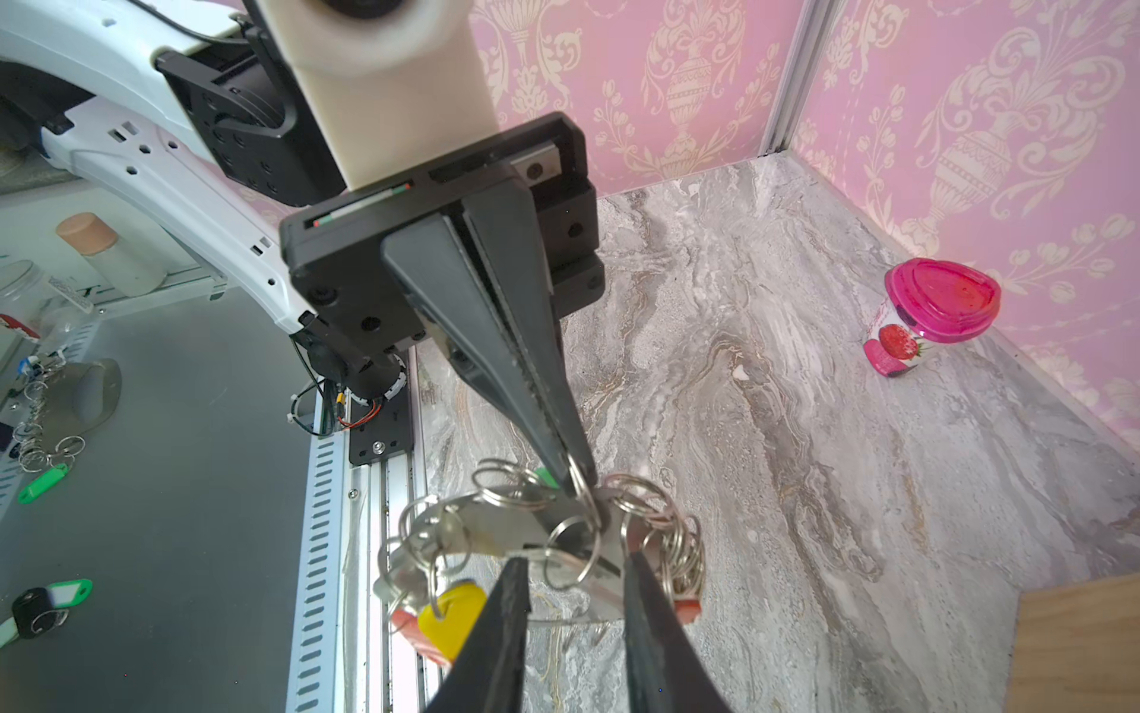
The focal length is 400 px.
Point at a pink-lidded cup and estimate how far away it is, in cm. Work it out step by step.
Pixel: (940, 305)
Edge pixels: (903, 262), (944, 343)
Apparent span = √((944 − 903)² + (343 − 262)²) = 91 px
Actual span ≈ 8.8 cm
Distance = focal length × actual span ÷ apparent span = 400 × 8.8 ÷ 91 = 38.7 cm
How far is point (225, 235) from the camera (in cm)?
33.6
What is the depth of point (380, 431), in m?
0.470
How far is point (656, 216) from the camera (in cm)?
66.8
